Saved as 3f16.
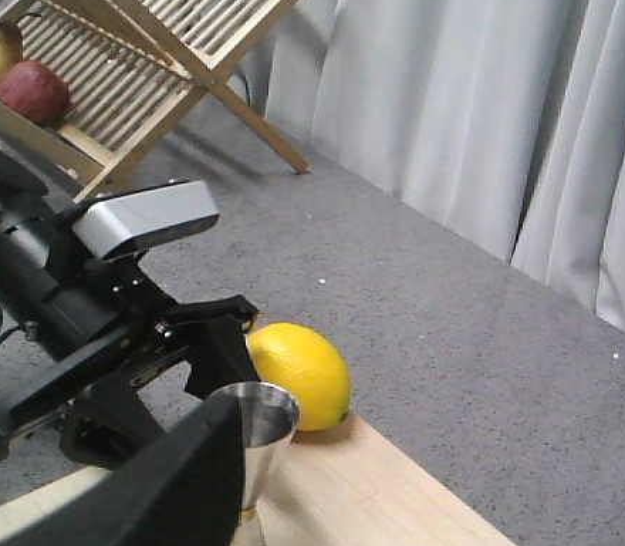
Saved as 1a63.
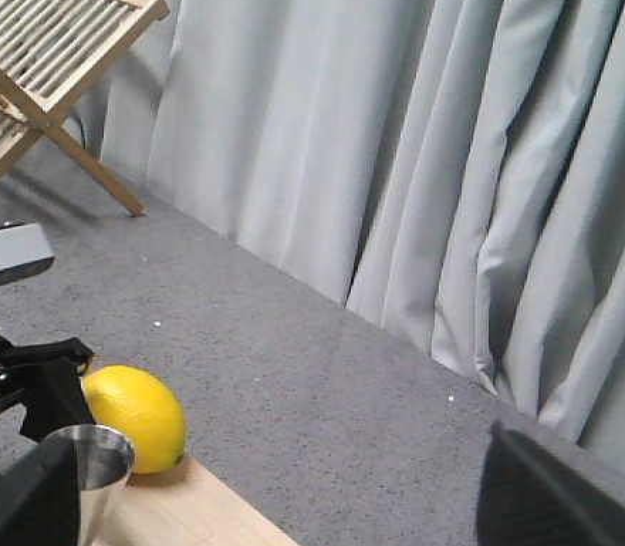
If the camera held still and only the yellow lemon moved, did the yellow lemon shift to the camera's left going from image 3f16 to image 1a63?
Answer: yes
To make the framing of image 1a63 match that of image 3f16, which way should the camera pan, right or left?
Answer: left
